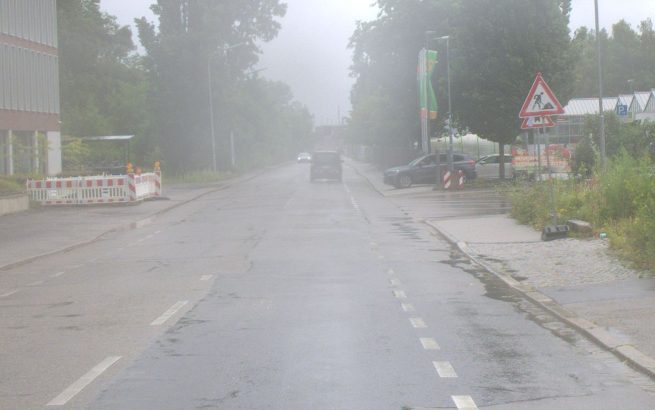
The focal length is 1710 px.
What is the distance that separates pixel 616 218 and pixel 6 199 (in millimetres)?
29660

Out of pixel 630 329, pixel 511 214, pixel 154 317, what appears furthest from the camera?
pixel 511 214

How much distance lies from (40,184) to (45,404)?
5877cm

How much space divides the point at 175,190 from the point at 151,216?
6.26m

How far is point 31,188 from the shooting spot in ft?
221

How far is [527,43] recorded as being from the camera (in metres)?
71.3

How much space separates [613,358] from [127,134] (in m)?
51.6

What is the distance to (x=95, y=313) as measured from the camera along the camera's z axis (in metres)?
19.4

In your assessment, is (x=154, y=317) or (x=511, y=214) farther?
(x=511, y=214)

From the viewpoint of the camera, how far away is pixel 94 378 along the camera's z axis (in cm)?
1286

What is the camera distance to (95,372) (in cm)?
1352

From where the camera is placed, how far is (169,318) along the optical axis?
59.0 ft

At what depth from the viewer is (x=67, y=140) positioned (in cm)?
7707

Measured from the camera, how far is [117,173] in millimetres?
71293

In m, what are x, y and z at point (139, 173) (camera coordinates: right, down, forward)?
(-7.84, -1.32, 71.33)

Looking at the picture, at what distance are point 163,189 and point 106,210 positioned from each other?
474cm

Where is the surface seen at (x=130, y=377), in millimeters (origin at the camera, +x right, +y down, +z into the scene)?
(-1505, 1311, 13099)

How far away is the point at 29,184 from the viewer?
67.3 m

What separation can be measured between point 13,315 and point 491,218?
2444 centimetres

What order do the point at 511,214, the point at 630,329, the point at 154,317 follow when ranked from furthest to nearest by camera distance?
1. the point at 511,214
2. the point at 154,317
3. the point at 630,329

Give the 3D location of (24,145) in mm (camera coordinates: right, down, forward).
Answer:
(-13840, -2697, 78156)

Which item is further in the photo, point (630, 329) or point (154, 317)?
point (154, 317)
